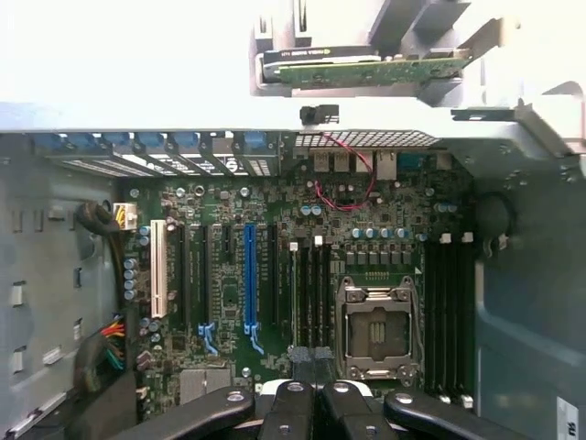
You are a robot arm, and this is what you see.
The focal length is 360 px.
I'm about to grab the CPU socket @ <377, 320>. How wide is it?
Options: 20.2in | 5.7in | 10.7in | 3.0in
3.0in
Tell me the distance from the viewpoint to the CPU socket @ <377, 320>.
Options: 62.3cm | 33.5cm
33.5cm
